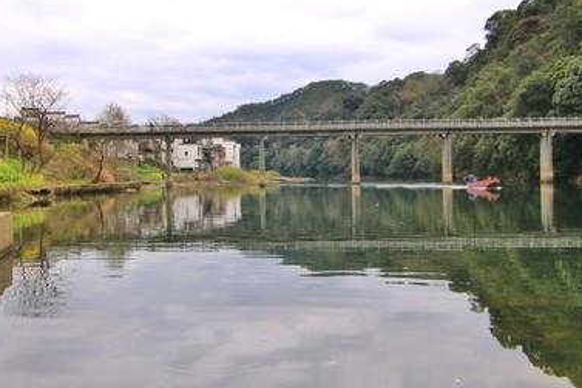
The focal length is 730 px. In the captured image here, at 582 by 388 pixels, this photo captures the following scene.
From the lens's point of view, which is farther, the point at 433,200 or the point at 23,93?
the point at 23,93

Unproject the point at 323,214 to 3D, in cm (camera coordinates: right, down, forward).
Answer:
(159, 100, 3678)

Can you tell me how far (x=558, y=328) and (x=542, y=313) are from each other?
1049mm

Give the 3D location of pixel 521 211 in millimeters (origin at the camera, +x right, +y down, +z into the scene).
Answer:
(10771, 781, 35319)

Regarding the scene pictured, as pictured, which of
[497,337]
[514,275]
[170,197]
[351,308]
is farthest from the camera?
[170,197]

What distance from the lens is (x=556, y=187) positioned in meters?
66.0

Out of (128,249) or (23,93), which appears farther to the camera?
(23,93)

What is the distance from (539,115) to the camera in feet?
249

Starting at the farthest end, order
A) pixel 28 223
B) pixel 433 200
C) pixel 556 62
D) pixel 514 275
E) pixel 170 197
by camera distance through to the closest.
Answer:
pixel 556 62, pixel 170 197, pixel 433 200, pixel 28 223, pixel 514 275

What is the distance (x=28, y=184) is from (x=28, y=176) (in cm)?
524

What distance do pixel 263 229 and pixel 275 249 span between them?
703 centimetres

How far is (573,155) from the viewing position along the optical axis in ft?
251

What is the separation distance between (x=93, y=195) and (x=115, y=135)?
25865 mm

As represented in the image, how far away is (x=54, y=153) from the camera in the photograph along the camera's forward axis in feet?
217

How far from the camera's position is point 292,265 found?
17.3m

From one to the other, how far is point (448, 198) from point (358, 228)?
2232 cm

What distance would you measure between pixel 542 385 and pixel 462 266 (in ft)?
29.2

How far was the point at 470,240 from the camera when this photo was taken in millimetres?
22230

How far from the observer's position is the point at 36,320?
10728mm

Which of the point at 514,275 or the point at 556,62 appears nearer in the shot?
the point at 514,275

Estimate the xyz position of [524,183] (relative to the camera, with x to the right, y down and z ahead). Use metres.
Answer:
(24.32, -1.17, 78.64)

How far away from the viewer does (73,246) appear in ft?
68.0

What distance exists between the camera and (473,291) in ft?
44.1
